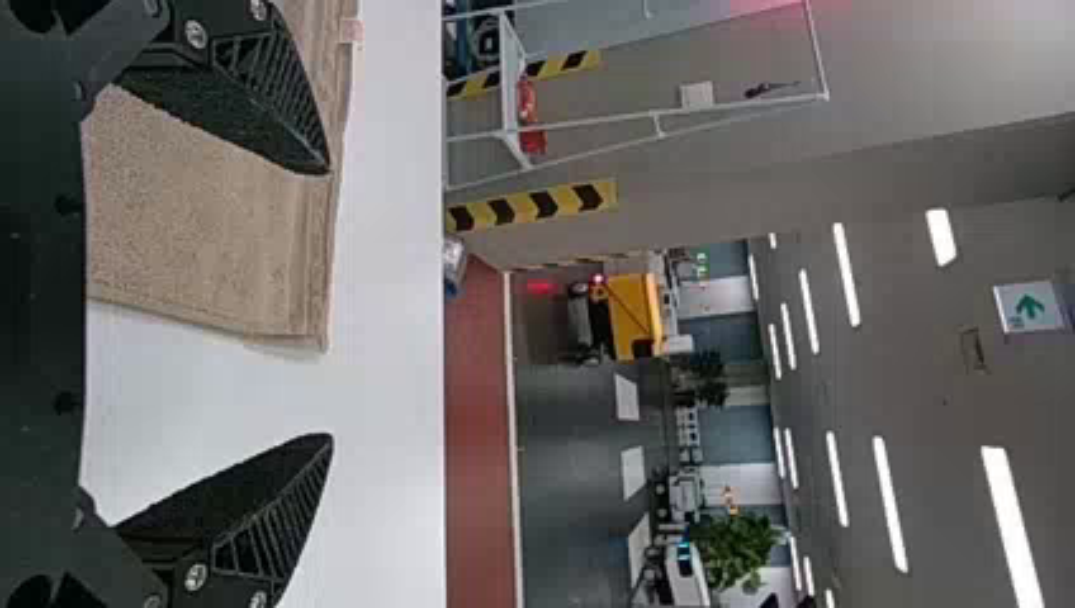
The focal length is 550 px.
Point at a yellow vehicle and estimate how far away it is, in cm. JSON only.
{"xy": [614, 302], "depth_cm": 471.1}
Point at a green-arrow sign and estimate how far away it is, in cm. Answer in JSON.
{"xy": [1028, 307], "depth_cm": 249.4}
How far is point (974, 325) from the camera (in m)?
3.366
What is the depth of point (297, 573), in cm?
35.4
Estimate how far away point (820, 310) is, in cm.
770.8
